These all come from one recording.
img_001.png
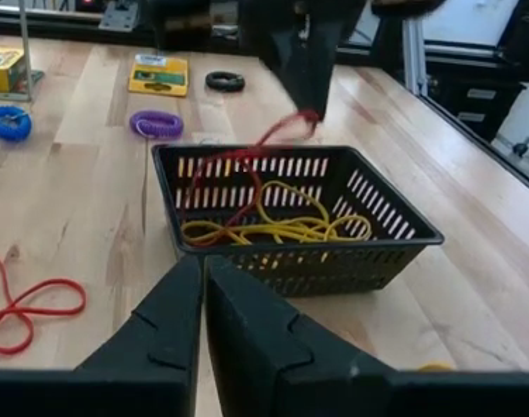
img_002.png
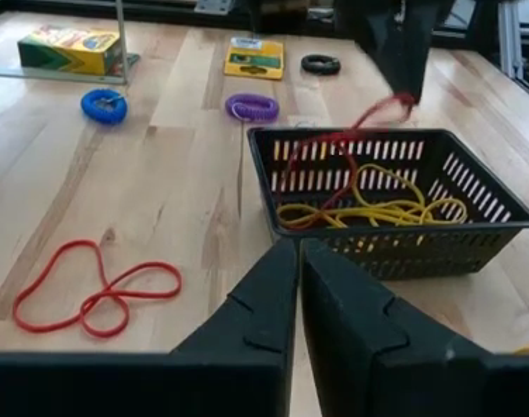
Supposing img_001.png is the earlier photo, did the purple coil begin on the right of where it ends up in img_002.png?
No
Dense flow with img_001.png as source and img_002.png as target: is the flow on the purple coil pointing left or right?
Right
